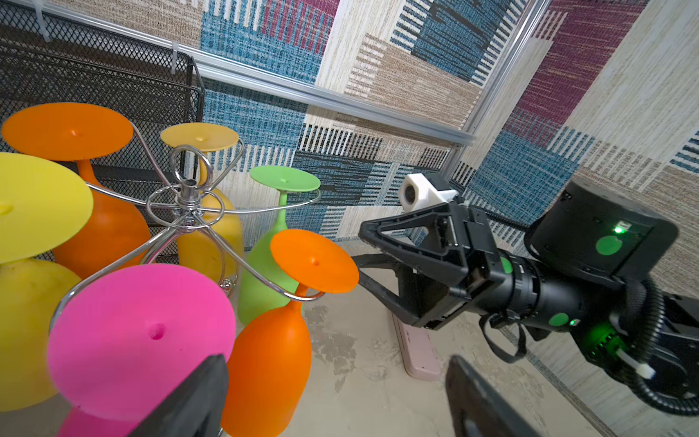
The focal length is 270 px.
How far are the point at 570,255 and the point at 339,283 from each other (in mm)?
191

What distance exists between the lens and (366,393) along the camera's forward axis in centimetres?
49.8

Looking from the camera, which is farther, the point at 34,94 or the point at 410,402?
the point at 410,402

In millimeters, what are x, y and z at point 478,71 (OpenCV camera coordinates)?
(350, -375, 761)

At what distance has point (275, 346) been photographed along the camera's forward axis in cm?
22.3

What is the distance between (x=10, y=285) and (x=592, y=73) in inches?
38.51

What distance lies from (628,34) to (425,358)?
0.770 metres

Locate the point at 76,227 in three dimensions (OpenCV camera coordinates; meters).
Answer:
(-0.151, 0.005, 0.144)

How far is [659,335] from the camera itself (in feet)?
0.703

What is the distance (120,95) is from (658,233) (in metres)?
0.597

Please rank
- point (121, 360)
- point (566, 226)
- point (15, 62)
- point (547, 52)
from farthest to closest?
point (547, 52) > point (15, 62) > point (566, 226) > point (121, 360)

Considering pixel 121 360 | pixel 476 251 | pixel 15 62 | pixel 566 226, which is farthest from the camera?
pixel 15 62

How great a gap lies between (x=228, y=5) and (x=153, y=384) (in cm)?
47.8

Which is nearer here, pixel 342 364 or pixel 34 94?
pixel 34 94

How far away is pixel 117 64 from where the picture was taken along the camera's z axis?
347 millimetres

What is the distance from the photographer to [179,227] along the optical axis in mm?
206

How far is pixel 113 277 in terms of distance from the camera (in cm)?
13.4

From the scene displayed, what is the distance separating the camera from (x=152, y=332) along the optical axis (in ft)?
0.431

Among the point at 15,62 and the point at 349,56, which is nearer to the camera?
the point at 15,62

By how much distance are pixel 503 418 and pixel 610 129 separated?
82.1cm

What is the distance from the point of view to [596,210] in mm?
218

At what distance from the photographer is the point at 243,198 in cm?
60.1

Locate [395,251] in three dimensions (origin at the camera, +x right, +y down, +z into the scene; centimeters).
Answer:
(3.5, 2.4, 21.6)
